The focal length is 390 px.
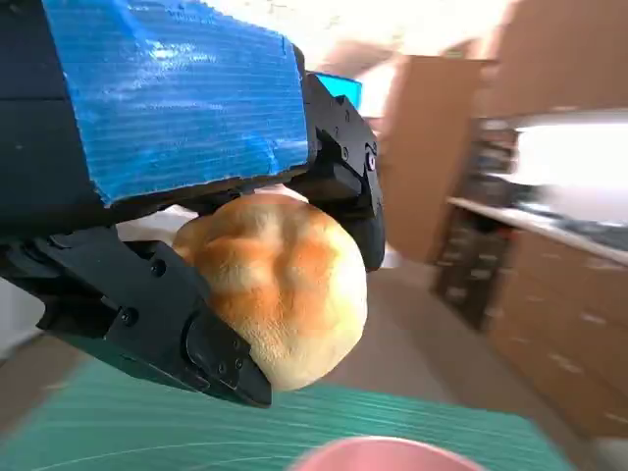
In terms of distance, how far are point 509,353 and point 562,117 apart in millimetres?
1552

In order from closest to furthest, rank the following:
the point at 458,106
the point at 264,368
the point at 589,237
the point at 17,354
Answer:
the point at 264,368 < the point at 17,354 < the point at 589,237 < the point at 458,106

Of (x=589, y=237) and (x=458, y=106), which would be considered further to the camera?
(x=458, y=106)

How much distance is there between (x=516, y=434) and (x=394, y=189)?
3.318m

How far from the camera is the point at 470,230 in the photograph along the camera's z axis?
2.948 metres

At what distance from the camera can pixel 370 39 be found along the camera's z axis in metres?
4.386

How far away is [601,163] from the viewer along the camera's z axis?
2330 mm

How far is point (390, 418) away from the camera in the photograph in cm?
47.4

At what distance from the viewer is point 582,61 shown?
2.329m

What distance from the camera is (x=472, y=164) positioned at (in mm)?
3260

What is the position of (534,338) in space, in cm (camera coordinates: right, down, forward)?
(119.7, 54.1, 206.2)

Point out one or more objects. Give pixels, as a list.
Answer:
- round bun [275, 288]

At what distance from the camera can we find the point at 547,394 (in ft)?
6.232

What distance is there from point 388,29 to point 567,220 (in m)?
3.035

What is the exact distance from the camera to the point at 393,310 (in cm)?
270.1

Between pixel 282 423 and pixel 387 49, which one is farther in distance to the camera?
pixel 387 49

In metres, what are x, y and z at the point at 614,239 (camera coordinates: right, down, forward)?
(1.593, 0.010, 2.009)

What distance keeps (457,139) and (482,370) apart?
2.027m
